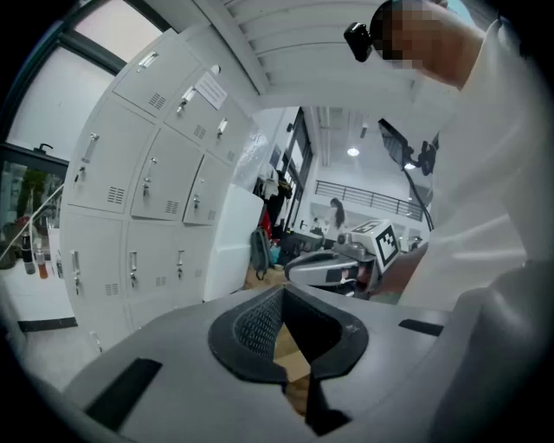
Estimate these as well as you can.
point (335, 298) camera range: 8 centimetres
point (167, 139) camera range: 46 centimetres
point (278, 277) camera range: 128 centimetres
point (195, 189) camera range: 69 centimetres
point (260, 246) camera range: 131 centimetres
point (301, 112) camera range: 348 centimetres
